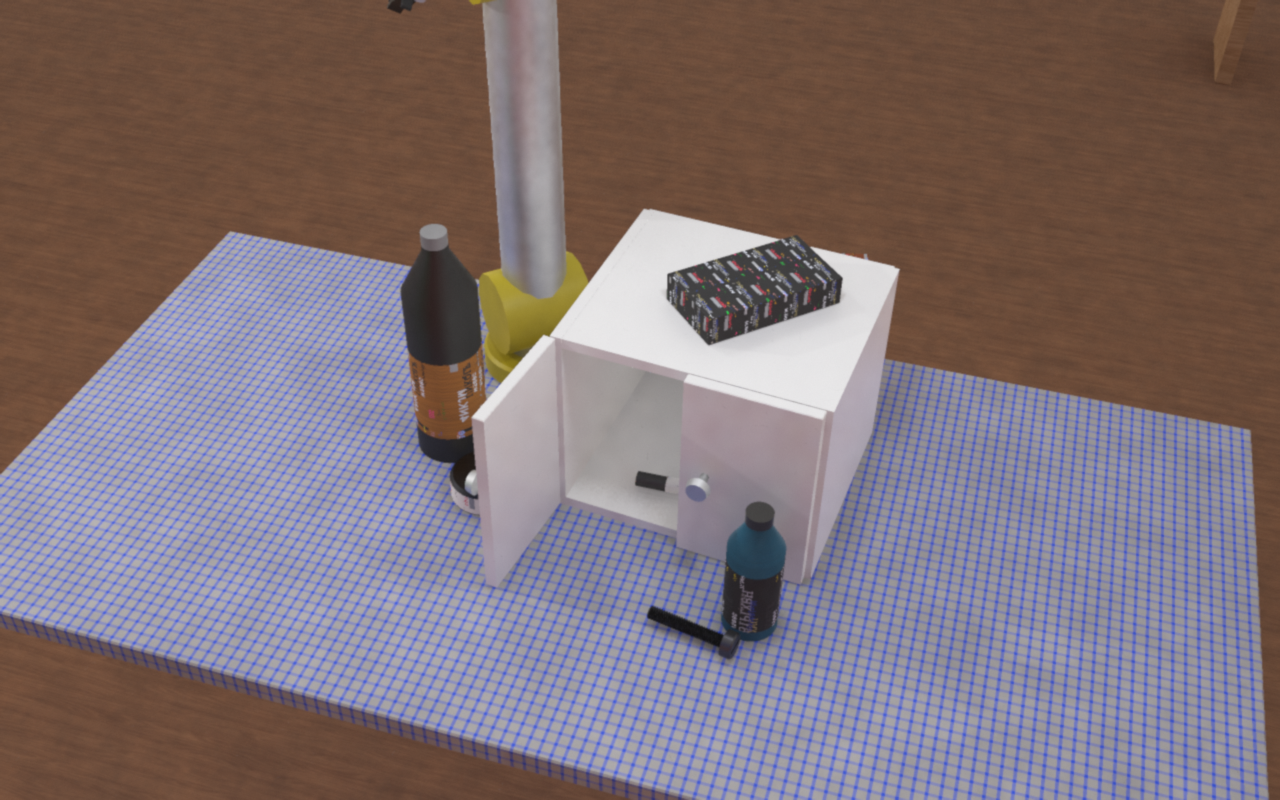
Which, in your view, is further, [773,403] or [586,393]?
[586,393]

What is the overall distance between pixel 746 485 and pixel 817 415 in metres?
0.138

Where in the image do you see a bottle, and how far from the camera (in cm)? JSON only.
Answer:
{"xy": [753, 575], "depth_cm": 142.6}

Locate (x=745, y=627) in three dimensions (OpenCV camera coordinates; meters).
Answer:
(0.113, 0.244, 1.481)

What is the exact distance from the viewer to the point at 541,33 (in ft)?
4.985

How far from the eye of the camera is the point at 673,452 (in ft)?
5.581

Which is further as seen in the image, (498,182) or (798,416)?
(498,182)

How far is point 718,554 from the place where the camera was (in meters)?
1.576

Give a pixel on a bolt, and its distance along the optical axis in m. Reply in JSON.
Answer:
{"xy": [698, 631], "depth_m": 1.478}

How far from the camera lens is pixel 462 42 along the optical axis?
444.4 centimetres

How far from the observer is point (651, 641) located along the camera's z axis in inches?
58.80

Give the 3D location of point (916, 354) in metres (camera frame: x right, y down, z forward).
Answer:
(0.653, -0.107, 3.268)

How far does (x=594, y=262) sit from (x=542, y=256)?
72.49 inches

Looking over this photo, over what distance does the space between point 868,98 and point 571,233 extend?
114.9cm

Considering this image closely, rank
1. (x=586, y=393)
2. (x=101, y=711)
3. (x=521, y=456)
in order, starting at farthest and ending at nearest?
(x=101, y=711) → (x=586, y=393) → (x=521, y=456)

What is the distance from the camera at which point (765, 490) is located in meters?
1.484

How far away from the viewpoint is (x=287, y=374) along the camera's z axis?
182.3cm

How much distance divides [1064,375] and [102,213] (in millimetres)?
2493

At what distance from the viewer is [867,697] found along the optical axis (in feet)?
4.729
